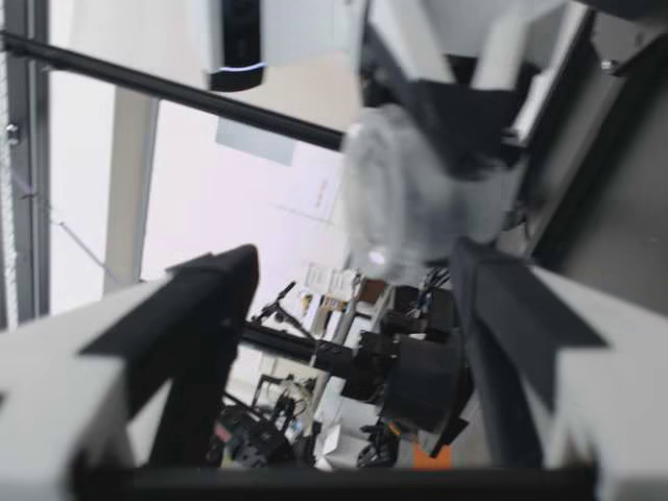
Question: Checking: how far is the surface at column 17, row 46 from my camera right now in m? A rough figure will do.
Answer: I'd say 1.36 m.

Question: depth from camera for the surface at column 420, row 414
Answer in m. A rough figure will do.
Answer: 0.76 m or so.

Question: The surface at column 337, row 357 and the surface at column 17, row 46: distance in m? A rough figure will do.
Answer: It's about 1.01 m.

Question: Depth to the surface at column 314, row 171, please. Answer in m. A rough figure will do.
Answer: Around 3.86 m.

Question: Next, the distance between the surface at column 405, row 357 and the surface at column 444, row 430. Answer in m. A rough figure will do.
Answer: Estimated: 0.09 m.

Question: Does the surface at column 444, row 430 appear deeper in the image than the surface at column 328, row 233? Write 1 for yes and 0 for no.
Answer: 0

